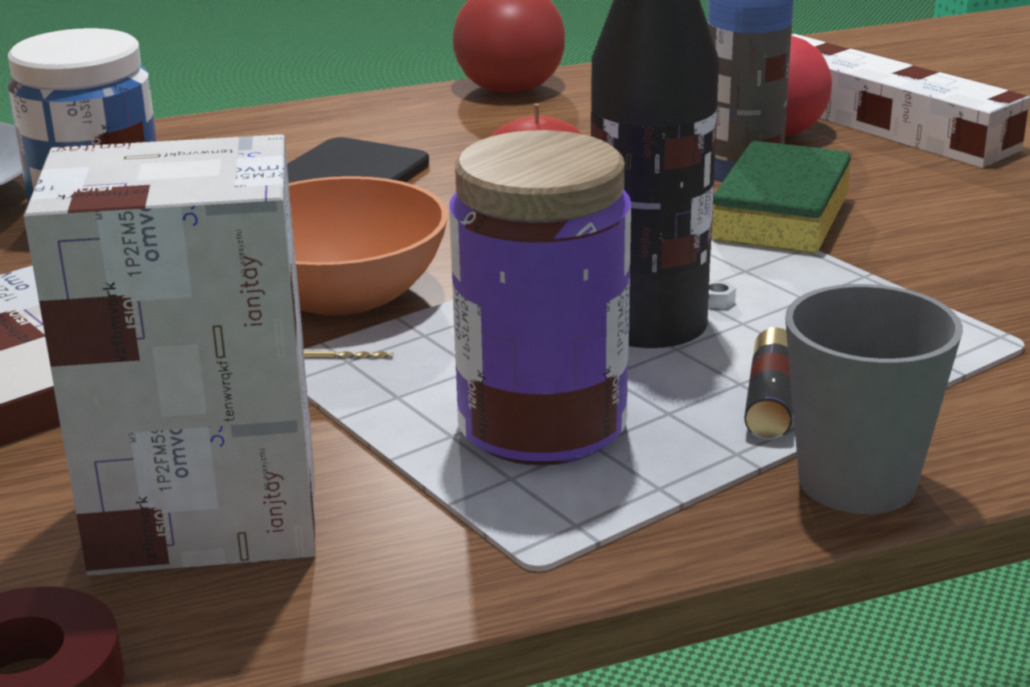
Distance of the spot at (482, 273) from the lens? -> 64.1 cm
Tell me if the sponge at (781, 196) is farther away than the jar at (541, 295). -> yes
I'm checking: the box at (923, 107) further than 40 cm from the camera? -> yes
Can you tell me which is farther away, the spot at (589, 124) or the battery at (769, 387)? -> the spot at (589, 124)
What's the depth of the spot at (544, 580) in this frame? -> 61.2 cm
